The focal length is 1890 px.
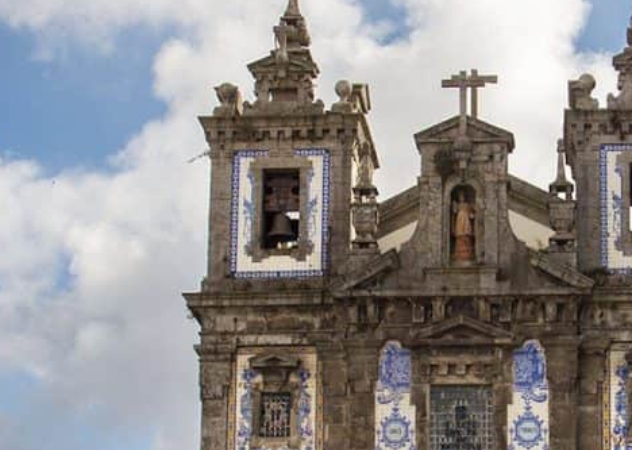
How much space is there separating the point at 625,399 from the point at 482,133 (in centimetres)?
634

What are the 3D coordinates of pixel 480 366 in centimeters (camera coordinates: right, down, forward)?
(328, 284, 3774)

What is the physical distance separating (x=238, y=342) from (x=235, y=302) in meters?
0.84

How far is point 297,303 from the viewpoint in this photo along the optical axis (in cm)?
3883

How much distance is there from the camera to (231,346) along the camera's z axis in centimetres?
3887

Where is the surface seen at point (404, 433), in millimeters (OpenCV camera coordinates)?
(1754, 4144, 37544)

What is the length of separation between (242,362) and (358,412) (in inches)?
107

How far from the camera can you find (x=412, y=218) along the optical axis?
40106 mm

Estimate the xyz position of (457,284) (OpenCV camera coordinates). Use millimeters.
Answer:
(2847, 1197, 38130)

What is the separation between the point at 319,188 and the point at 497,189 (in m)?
3.84

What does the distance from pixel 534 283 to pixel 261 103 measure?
7425mm

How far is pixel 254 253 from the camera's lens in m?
39.8

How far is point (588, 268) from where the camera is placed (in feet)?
126

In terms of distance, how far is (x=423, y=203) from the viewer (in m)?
39.0

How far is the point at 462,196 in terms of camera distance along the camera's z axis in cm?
3926

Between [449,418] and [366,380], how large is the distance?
6.02ft

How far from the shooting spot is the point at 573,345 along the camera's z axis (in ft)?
123

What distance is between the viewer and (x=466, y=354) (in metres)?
37.9
